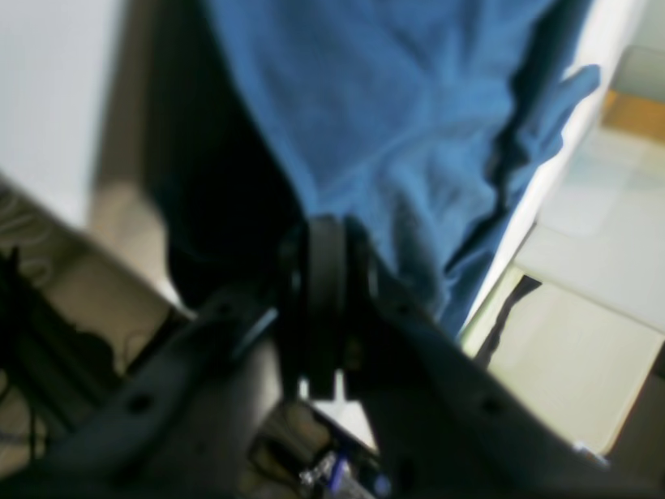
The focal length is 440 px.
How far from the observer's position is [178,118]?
0.400ft

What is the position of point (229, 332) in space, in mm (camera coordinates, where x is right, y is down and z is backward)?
(-19, 15, -79)

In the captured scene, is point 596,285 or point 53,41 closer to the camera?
point 53,41

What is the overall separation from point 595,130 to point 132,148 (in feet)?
3.49

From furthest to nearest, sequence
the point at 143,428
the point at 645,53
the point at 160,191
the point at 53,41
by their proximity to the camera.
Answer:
the point at 645,53 → the point at 160,191 → the point at 53,41 → the point at 143,428

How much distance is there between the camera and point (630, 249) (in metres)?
0.83

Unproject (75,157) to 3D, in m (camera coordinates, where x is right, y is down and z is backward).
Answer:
(-0.061, -0.022, -0.104)

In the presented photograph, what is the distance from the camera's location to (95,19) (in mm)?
93

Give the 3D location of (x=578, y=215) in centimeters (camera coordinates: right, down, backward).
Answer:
(48.4, -6.6, -88.4)

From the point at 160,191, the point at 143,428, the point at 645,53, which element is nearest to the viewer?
the point at 143,428

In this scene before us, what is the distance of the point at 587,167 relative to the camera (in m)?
0.92

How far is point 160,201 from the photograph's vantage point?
13.1 centimetres

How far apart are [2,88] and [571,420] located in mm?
1921

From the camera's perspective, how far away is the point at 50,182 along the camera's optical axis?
0.333 feet

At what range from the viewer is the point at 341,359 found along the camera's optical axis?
99 millimetres

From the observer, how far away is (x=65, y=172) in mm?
103

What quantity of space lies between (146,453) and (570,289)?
35.73 inches

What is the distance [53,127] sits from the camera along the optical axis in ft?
0.32

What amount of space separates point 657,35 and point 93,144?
2.998 feet

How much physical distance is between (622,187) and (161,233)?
3.224 feet

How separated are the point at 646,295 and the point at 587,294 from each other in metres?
0.09

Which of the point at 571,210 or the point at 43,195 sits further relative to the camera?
the point at 571,210
